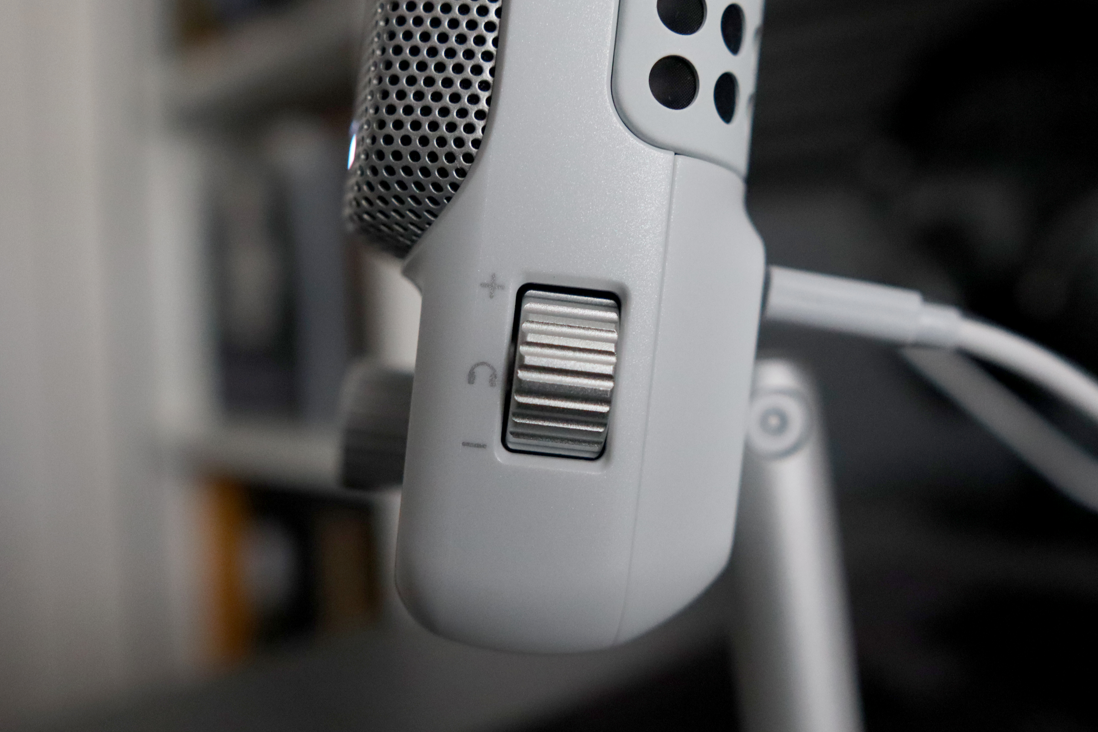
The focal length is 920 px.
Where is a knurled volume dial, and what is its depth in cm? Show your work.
Location: (563, 375)
Opposite edges: (553, 454), (572, 295)
Apparent span = sqrt((572 - 553)**2 + (454 - 295)**2) = 160 px
Real span ~ 1.8 cm
Depth = focal length * real span / apparent span = 920 * 1.8 / 160 = 10.3 cm
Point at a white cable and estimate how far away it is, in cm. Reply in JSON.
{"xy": [945, 333], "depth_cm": 12.7}
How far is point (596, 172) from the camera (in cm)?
10.1
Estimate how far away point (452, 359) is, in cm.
10.2
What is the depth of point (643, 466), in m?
0.102
